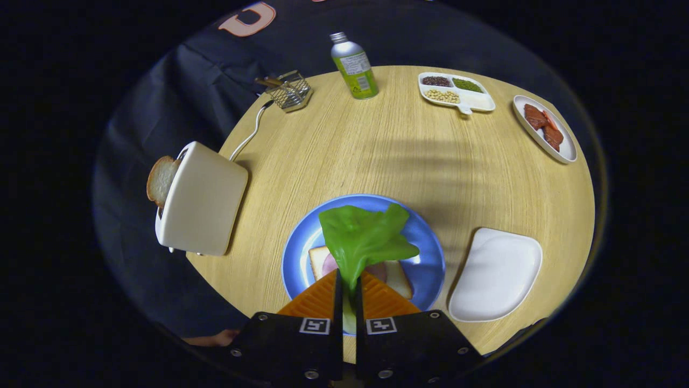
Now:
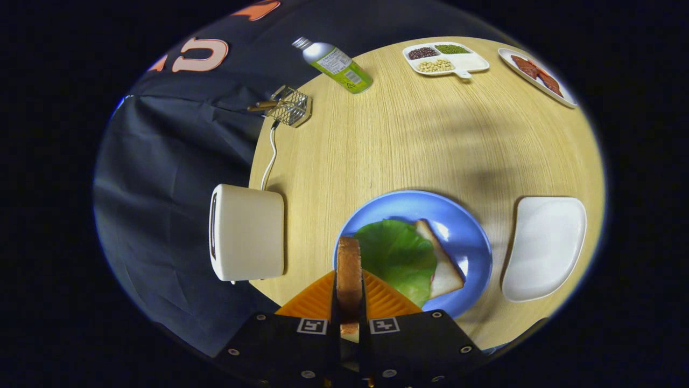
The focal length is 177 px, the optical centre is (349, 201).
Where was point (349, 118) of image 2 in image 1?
[342, 119]
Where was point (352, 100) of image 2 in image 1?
[351, 103]
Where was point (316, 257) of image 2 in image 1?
[265, 244]
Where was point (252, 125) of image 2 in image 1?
[243, 100]
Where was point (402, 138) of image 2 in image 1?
[385, 150]
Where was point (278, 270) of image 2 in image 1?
[220, 249]
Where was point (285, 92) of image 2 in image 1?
[293, 77]
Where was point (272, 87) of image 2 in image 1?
[281, 70]
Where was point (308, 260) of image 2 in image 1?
[256, 245]
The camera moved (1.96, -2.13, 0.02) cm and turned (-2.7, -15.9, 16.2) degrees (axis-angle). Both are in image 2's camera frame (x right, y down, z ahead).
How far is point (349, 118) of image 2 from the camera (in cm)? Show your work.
Match in image 1: (342, 119)
Lens distortion: too large to triangulate
Depth by eye ≈ 32.0 cm
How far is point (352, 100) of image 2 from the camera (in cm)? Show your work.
Match in image 1: (351, 103)
Lens distortion: too large to triangulate
Depth by eye ≈ 32.1 cm
